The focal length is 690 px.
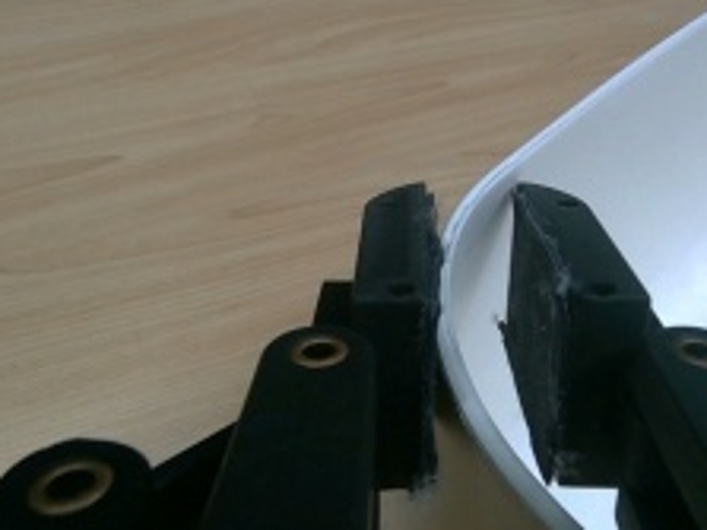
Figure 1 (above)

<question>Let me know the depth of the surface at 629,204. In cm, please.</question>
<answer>20.5 cm.</answer>
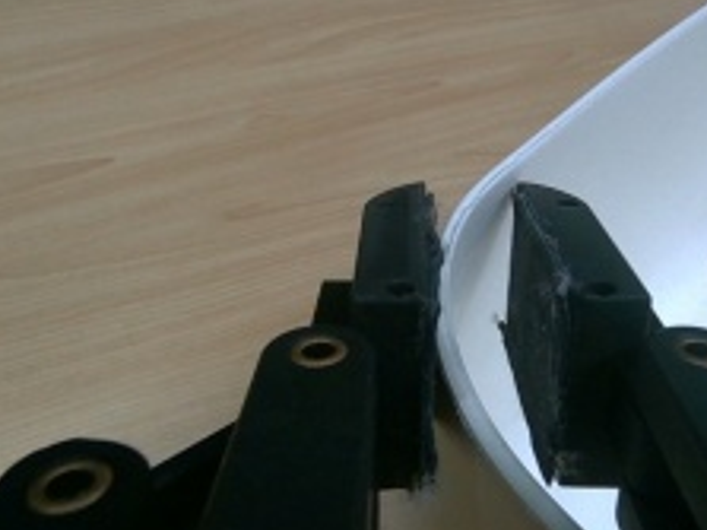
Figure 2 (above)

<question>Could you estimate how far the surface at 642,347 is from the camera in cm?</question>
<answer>7.3 cm.</answer>
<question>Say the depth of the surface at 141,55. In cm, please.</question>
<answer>37.2 cm.</answer>
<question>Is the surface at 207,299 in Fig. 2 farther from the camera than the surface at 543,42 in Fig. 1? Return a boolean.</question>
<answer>False</answer>
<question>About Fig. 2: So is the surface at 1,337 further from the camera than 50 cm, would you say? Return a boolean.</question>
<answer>False</answer>
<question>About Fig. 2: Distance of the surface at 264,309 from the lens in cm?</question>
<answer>26.4 cm.</answer>
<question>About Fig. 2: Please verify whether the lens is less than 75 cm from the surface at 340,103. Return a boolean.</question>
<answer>True</answer>
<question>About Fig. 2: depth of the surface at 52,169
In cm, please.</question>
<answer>30.8 cm.</answer>
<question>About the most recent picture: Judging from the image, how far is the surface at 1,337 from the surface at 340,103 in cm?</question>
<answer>19.2 cm.</answer>
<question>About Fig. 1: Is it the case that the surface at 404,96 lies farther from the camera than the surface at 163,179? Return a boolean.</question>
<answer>True</answer>
